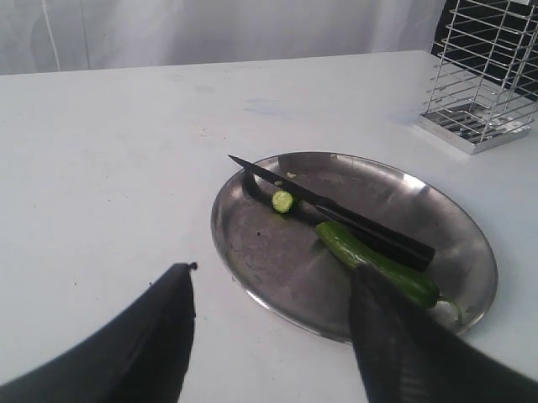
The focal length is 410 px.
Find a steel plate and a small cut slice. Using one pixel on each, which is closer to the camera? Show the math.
Steel plate: pixel (253, 243), depth ≈ 35.2 cm
Small cut slice: pixel (282, 201), depth ≈ 39.3 cm
Compare the depths: 35.2 < 39.3
Closer to the camera: steel plate
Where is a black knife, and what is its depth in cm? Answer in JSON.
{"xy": [353, 222], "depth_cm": 37.2}
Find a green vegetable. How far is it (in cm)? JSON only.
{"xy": [371, 259], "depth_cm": 32.3}
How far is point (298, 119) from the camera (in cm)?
60.0
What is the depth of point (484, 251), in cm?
35.8
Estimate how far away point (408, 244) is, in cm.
35.2
